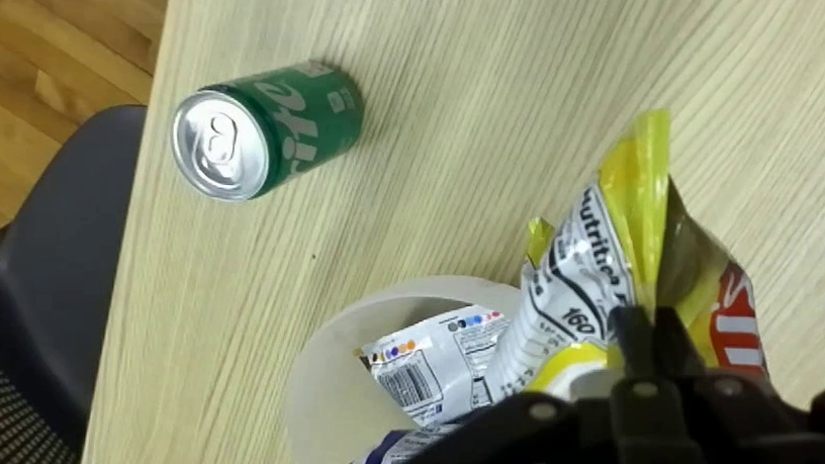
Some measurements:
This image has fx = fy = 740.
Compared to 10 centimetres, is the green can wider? no
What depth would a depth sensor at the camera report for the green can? 34.8 centimetres
